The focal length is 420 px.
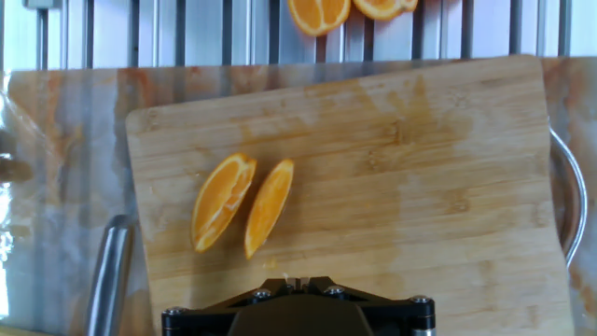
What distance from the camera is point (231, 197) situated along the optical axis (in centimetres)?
31.8

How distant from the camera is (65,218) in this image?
1.205 ft

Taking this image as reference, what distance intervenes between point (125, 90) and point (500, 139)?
313mm

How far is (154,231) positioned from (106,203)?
2.15 inches

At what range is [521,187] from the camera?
0.337m

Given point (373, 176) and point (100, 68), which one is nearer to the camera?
point (373, 176)

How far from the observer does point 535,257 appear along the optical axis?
33.7cm

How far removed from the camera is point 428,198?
13.35 inches

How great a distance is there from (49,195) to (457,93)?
0.354 meters

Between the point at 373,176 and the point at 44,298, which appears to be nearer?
the point at 373,176

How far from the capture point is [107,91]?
36.3 cm

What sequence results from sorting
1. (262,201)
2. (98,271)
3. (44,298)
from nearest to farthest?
(98,271) → (262,201) → (44,298)

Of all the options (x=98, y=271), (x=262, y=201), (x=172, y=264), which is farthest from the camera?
(x=172, y=264)

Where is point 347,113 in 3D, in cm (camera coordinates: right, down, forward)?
(3.7, -4.9, 34.1)

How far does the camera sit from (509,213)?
1.107 feet

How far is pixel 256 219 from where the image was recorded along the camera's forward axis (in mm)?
326

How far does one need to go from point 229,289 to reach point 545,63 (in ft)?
1.052

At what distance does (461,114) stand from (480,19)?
0.085 metres

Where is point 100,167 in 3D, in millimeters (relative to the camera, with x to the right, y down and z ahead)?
(-174, -6, 365)

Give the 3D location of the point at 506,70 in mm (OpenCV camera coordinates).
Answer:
(163, -82, 337)

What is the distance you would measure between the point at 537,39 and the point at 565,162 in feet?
0.343

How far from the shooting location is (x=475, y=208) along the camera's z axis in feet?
1.109

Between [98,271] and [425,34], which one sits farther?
[425,34]
